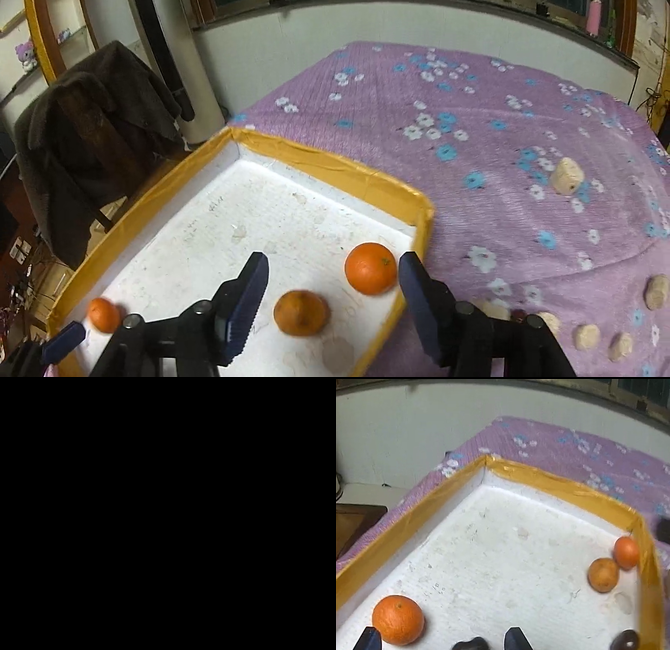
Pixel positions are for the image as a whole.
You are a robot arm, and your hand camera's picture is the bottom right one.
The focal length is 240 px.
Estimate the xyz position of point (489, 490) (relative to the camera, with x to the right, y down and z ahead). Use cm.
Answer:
(-1.7, -3.1, 31.4)

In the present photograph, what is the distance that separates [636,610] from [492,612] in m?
0.14

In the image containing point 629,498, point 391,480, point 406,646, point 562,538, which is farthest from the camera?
point 391,480

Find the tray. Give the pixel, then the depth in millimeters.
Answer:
(382, 542), 164 millimeters

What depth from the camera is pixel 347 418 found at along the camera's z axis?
1405 millimetres

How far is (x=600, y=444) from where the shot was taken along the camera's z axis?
0.62 meters

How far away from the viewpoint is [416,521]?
0.20 metres

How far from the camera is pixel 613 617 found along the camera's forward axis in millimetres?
190

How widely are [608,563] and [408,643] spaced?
17.8cm

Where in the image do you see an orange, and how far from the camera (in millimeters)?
(398, 620), 126 millimeters

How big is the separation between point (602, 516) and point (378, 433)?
5.269 ft

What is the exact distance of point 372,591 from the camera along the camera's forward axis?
163mm

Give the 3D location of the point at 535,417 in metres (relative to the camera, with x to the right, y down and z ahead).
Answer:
(0.197, -0.534, 1.265)

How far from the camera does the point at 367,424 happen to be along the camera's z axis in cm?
142.8

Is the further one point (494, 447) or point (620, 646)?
point (494, 447)

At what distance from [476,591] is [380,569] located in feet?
0.26

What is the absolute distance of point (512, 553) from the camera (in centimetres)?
22.9

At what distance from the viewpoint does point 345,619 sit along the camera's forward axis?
13.7 centimetres

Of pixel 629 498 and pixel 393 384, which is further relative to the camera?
pixel 393 384
